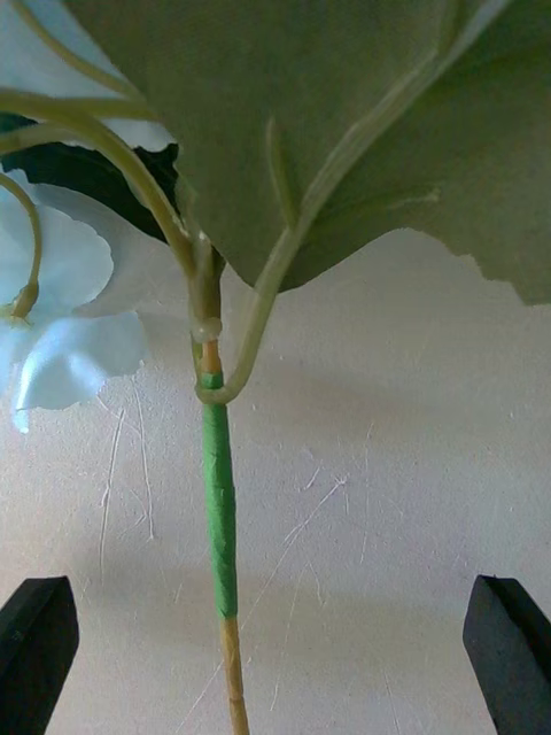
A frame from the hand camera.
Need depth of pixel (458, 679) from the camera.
about 118mm
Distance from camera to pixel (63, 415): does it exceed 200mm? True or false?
false
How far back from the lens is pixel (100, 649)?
about 115mm
